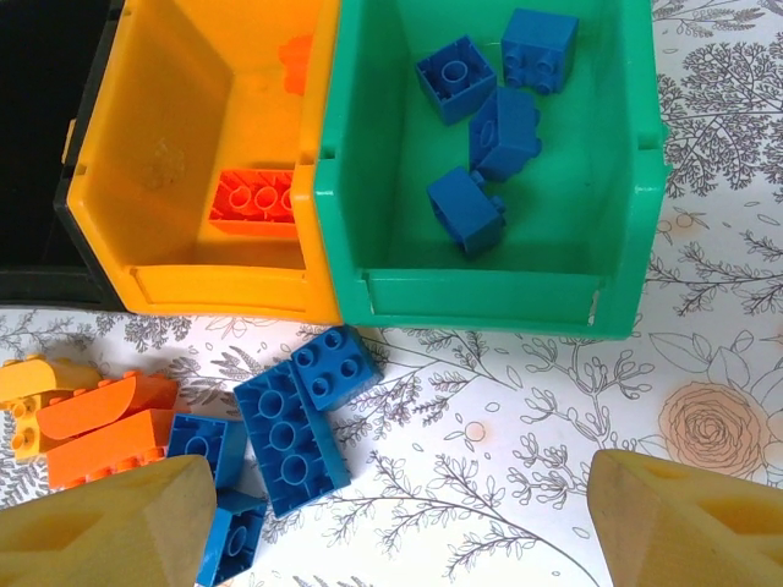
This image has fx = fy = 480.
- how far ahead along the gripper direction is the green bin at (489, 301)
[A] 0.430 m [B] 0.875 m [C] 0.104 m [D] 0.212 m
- [C] 0.104 m
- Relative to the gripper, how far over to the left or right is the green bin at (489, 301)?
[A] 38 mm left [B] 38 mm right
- [B] 38 mm right
